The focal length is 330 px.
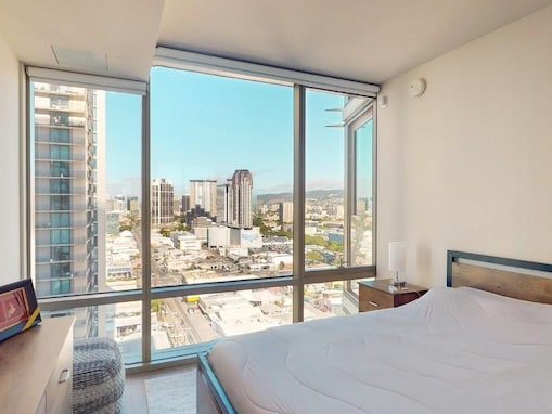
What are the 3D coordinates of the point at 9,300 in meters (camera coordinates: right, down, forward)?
(-1.16, 0.41, 1.42)

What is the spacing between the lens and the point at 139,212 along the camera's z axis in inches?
113

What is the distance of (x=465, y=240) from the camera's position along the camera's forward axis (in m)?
2.83

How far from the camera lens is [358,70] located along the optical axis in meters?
3.39

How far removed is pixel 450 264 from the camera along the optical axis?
2910 millimetres

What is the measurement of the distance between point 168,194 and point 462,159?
2568 mm

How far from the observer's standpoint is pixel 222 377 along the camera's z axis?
170cm

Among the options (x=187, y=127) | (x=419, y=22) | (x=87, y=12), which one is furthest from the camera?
(x=187, y=127)

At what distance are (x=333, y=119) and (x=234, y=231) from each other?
1680 millimetres

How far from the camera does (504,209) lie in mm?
2543

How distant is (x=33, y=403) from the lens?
98cm

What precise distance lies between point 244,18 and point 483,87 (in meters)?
1.95

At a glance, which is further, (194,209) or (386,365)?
(194,209)

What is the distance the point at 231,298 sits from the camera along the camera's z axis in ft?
10.7

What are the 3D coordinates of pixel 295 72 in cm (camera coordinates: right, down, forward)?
(19, -134, 331)

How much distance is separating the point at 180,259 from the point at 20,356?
180 cm

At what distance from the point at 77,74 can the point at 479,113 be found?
3.20m

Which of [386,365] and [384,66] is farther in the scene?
[384,66]

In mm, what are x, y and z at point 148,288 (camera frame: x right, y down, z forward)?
(-1110, 708, 2860)

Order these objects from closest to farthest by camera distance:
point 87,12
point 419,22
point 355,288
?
point 87,12, point 419,22, point 355,288

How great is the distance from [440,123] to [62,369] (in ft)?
10.7

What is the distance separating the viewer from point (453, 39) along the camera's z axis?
2.75 m

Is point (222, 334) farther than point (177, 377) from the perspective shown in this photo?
Yes
